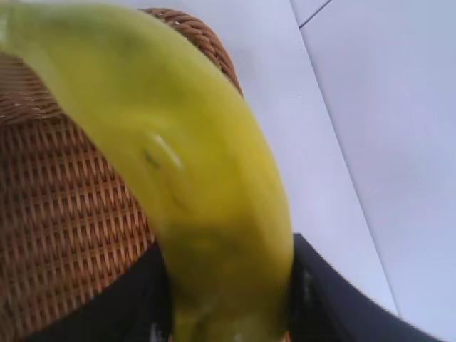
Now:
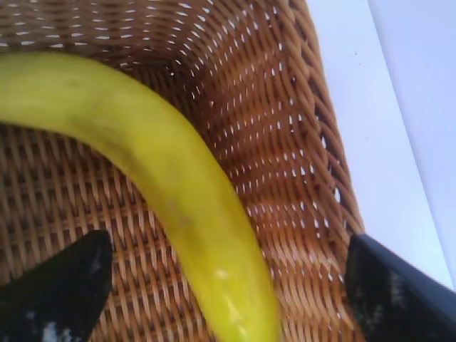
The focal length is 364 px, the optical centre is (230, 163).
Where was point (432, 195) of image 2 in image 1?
[368, 204]
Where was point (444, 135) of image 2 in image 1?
[373, 155]
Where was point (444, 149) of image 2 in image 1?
[374, 167]
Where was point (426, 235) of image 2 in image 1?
[362, 236]
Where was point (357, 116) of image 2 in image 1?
[303, 142]
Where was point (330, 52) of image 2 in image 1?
[280, 92]
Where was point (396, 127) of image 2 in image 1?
[337, 150]
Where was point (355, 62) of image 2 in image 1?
[302, 99]
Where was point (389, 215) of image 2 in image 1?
[331, 220]
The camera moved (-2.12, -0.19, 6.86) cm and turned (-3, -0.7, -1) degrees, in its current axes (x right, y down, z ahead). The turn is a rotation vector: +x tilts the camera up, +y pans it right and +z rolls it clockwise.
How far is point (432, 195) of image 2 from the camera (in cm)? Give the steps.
Same point in image 1: (368, 204)
Lens distortion: small
Without the rotation = (368, 204) rotated by (3, 0.7, 1) degrees = (372, 187)
Disparity in x = 372 - 432 = -60 px
Pixels from centre = 372 - 230 = 142 px
Depth = (focal length × move right - pixels from centre × move ahead) / disparity = (364 × (-2.12) - 142 × 6.86) / (-60) = (-771.68 - 974.12) / (-60) = -1745.8 / (-60) = 29.1 cm
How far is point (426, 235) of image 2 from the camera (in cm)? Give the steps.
Same point in image 1: (362, 236)
Lens distortion: small
Without the rotation = (362, 236) rotated by (3, 0.7, 1) degrees = (365, 219)
Disparity in x = 365 - 426 = -61 px
Pixels from centre = 365 - 230 = 135 px
Depth = (focal length × move right - pixels from centre × move ahead) / disparity = (364 × (-2.12) - 135 × 6.86) / (-61) = (-771.68 - 926.1) / (-61) = -1697.78 / (-61) = 27.8 cm
